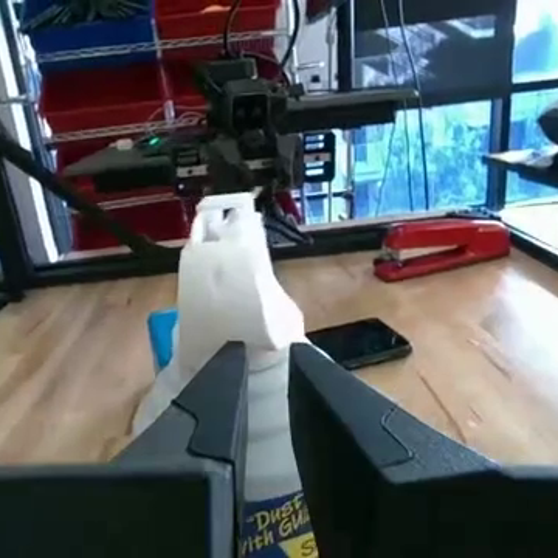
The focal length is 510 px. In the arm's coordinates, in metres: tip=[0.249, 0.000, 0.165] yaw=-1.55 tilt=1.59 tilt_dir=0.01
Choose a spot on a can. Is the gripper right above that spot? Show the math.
Can: at (230, 287)
Spot straight below the gripper: (290, 470)
Offset right in the picture ≈ -0.010 m
Offset up in the picture ≈ 0.013 m
Picture right, in the arm's axes = (cos(yaw), sin(yaw)) = (cos(-1.55), sin(-1.55)) = (0.021, -1.000)
Picture up, in the arm's axes = (-sin(yaw), cos(yaw)) = (1.000, 0.021)
Move = offset right * picture right + offset up * picture up = -0.010 * (0.021, -1.000) + 0.013 * (1.000, 0.021) = (0.013, 0.010) m
Goal = tip + move = (0.249, 0.000) + (0.013, 0.010) = (0.262, 0.010) m
Distance to move = sqrt(0.013^2 + 0.010^2) = 0.016 m
Lined up (within 0.02 m)? 0.016 < 0.02, so yes
